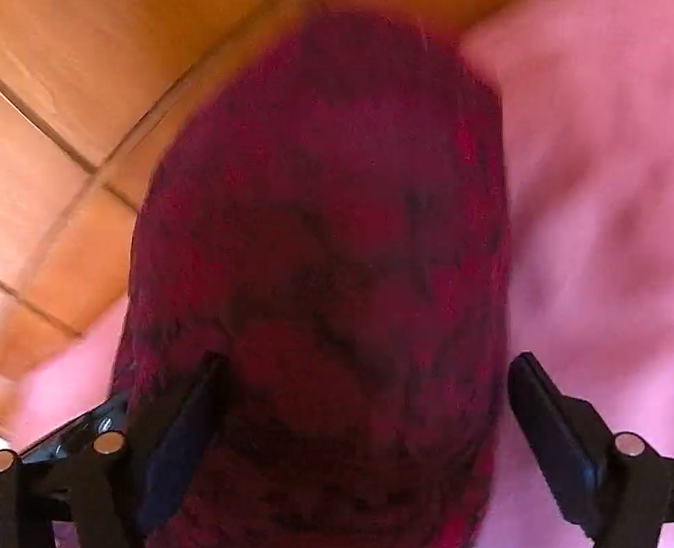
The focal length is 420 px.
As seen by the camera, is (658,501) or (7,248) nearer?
(658,501)

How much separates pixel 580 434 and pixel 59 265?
0.81 metres

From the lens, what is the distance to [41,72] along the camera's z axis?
426 mm

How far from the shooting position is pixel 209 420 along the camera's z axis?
0.10 meters

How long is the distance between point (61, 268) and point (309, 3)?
61.5 centimetres

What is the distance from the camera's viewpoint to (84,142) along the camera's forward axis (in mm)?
511

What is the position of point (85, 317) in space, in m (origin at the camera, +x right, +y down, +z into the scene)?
(-0.514, 0.096, 0.748)

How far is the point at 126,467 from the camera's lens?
0.230 ft

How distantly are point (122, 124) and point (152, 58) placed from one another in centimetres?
10.4

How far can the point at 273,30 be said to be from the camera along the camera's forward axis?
452 mm

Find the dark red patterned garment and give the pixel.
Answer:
[325,340]

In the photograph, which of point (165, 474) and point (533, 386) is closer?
point (165, 474)

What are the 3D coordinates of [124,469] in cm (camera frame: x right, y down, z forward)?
(-4.2, 3.9, 6.9)

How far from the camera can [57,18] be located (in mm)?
384

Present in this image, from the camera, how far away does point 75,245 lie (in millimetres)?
630

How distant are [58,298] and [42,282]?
4.9 cm

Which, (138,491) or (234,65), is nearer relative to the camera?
(138,491)

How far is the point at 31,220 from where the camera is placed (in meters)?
0.58
